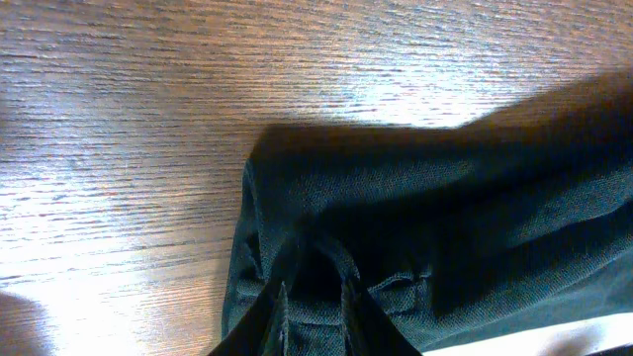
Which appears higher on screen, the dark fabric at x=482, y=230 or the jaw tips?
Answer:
The dark fabric at x=482, y=230 is higher in the picture.
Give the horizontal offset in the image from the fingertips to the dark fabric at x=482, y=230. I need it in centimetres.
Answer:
From here, 7.0 cm to the right.
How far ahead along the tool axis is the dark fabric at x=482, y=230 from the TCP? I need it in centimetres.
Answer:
4.1 cm more.
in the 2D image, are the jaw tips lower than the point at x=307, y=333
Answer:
No.
